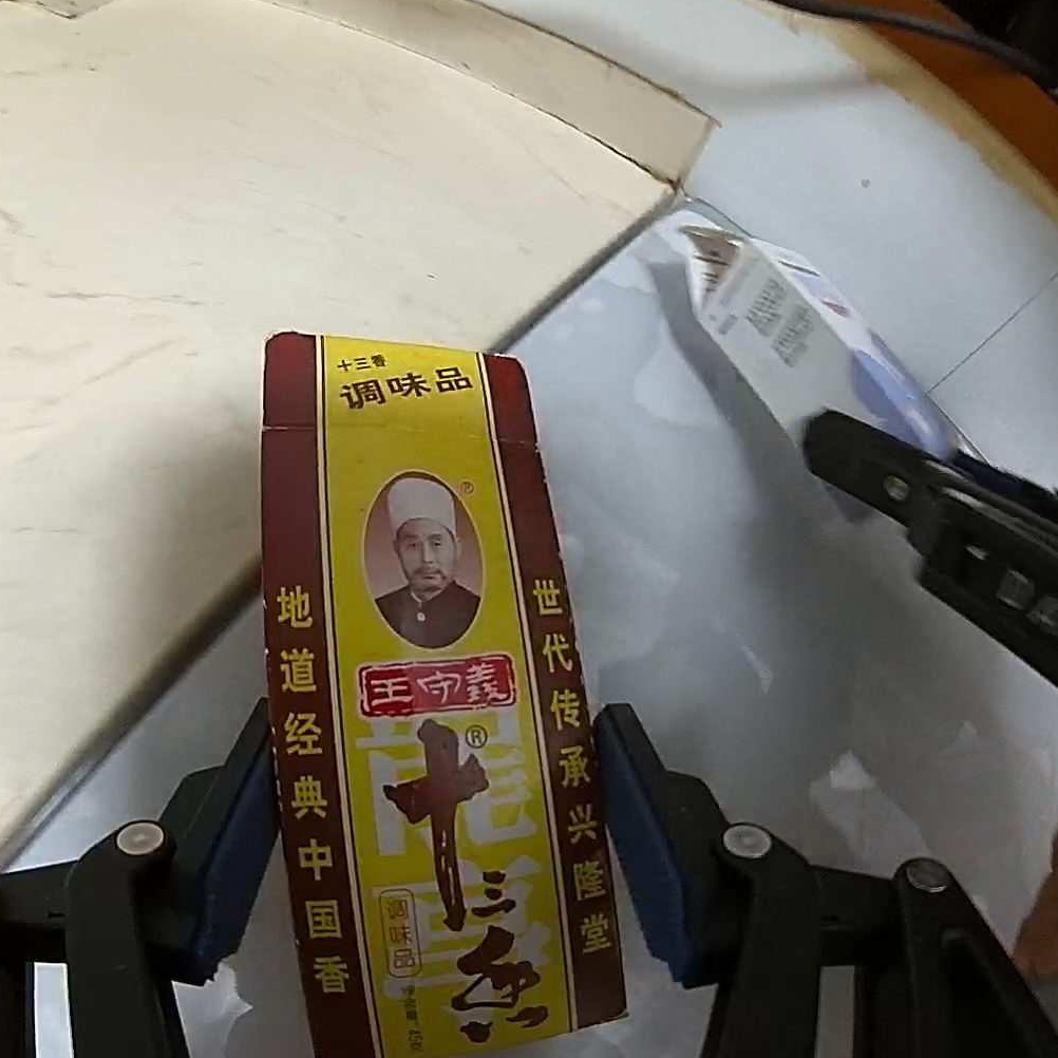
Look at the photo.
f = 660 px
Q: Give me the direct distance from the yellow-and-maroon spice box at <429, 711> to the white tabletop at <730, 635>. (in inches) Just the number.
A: 3.8
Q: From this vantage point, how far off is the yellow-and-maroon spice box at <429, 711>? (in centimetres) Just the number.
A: 10.2
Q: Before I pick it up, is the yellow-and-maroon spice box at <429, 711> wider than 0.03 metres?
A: yes
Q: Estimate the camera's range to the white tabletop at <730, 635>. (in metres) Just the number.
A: 0.161
